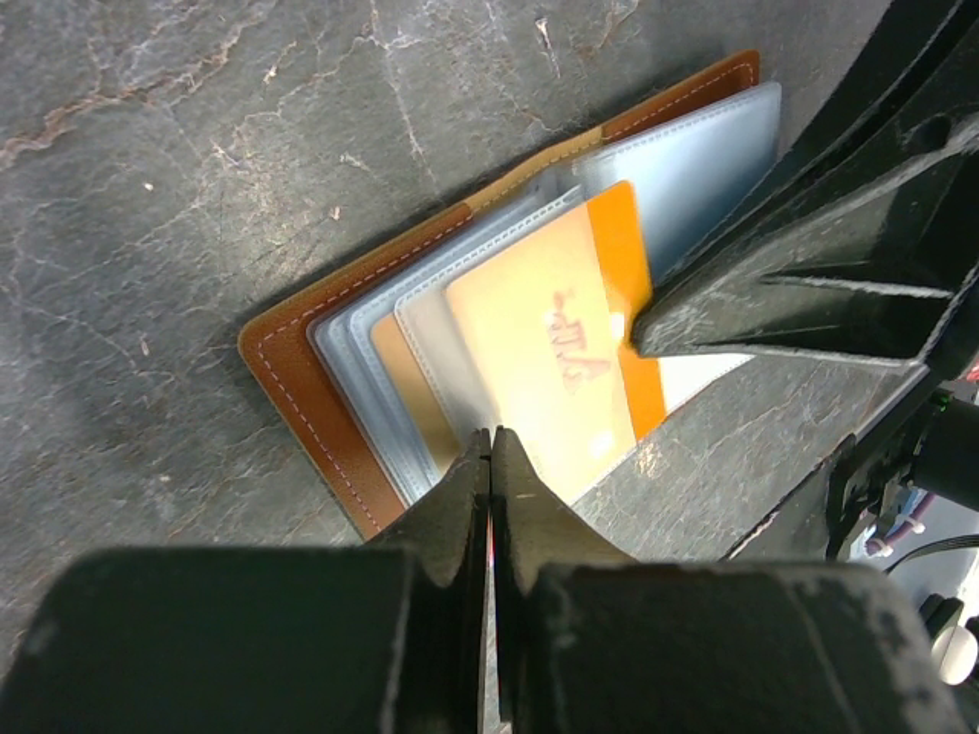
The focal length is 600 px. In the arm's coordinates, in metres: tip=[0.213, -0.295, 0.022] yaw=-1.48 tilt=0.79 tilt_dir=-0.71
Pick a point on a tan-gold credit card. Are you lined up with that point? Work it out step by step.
Tan-gold credit card: pixel (534, 337)
Going straight down, the gripper lands at: (456, 425)
Error right in the image ≈ 0.013 m
Error up in the image ≈ 0.026 m
Image right, in the arm's axes = (cos(yaw), sin(yaw)) = (cos(-1.48), sin(-1.48)) = (0.091, -0.996)
Image up, in the arm's axes = (-sin(yaw), cos(yaw)) = (0.996, 0.091)
Move = error right × image right + error up × image up = 0.013 × (0.091, -0.996) + 0.026 × (0.996, 0.091) = (0.027, -0.011) m
Target = tip + move = (0.213, -0.295) + (0.027, -0.011) = (0.240, -0.306) m
Length of the move = √(0.027² + (-0.011)²) = 0.029 m
Lined up (within 0.02 m)? 0.029 ≥ 0.02, so no
